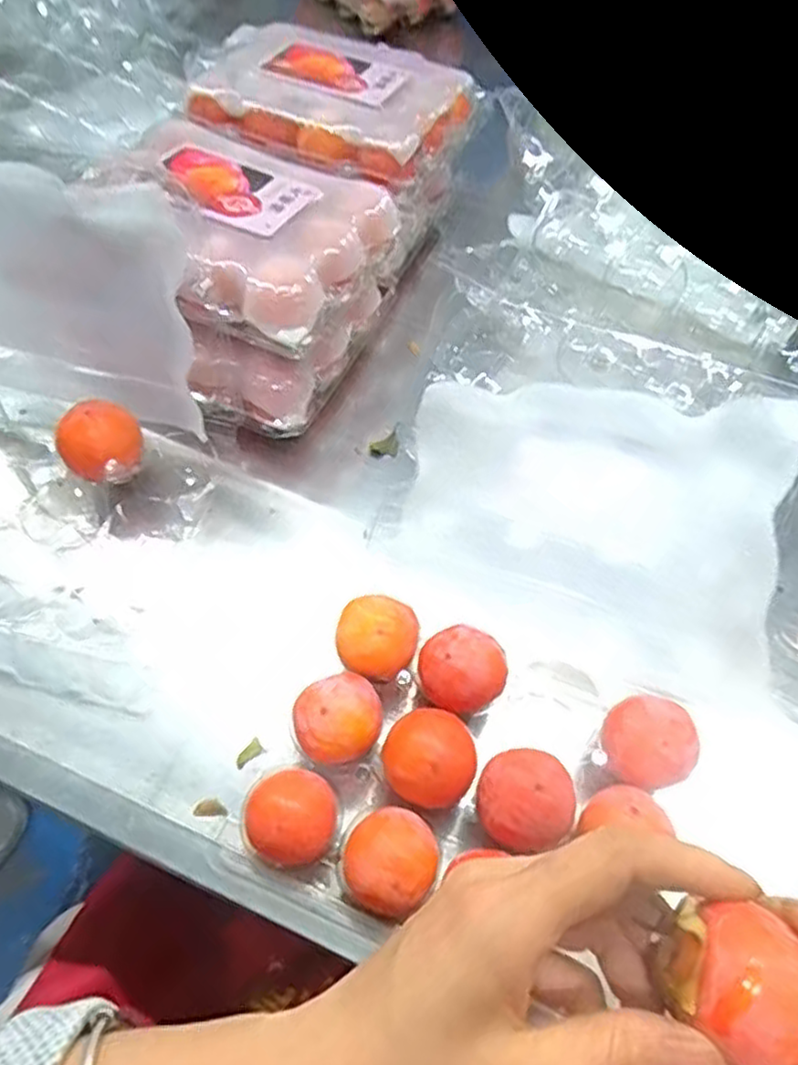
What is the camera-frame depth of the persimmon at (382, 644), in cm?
35.4
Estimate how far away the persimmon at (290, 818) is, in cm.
31.1
